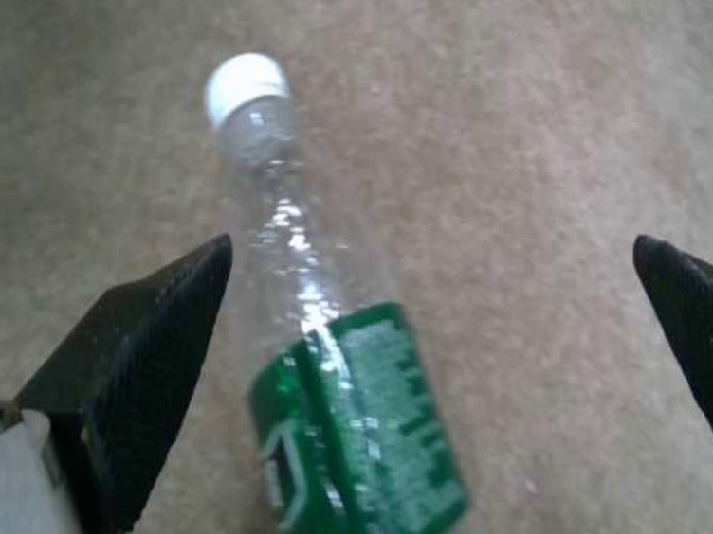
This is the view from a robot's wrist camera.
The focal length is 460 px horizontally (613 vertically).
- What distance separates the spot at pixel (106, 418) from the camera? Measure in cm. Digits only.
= 7.3
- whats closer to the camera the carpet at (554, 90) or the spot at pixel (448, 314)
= spot at pixel (448, 314)
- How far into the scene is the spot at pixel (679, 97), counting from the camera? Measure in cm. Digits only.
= 34.7
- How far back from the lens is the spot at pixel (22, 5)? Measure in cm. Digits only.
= 21.5
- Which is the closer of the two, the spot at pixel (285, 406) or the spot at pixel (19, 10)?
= spot at pixel (285, 406)
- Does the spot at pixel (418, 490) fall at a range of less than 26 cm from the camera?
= yes
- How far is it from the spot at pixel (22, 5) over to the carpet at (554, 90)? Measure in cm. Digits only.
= 29.7
